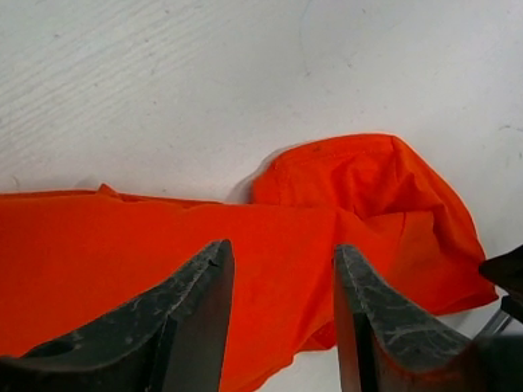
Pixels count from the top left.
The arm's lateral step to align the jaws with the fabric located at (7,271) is 15.0 cm left.
